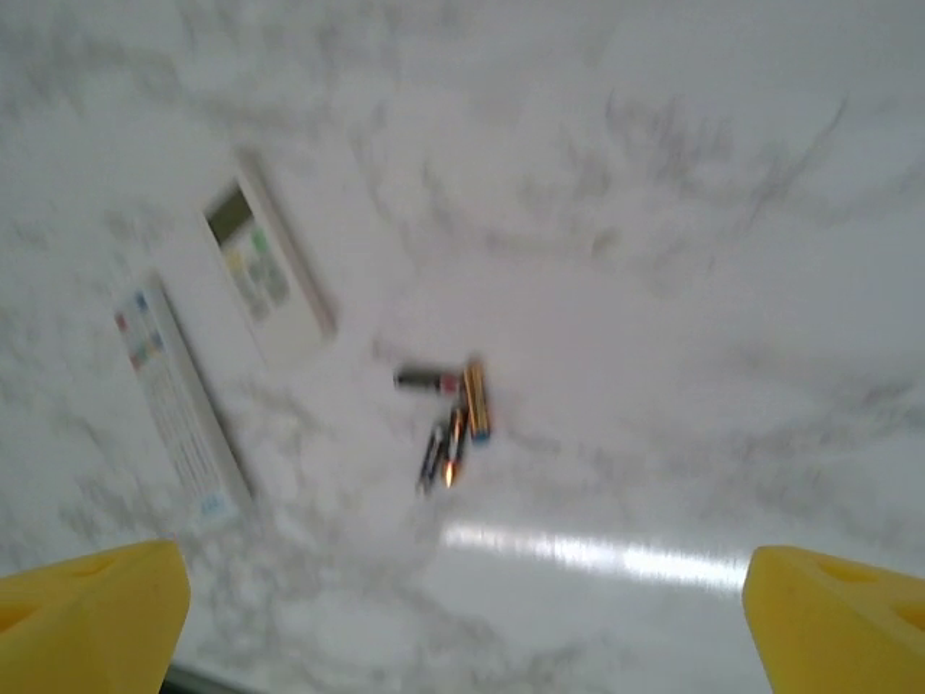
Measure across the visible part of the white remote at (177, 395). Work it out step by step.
True size ≈ 18.2 cm
Endpoints: (140, 283), (220, 523)
Apparent size = √((220 − 140)² + (523 − 283)²) = 253 px
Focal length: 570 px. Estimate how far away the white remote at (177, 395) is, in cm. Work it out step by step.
Distance = focal length × true size / apparent size = 570 × 18.2 / 253 = 41.0 cm
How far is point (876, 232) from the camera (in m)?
0.222
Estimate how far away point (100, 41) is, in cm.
42.0
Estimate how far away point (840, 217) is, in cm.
22.7
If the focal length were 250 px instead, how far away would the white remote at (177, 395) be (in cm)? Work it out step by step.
Distance = focal length × true size / apparent size = 250 × 18.2 / 253 = 18.0 cm
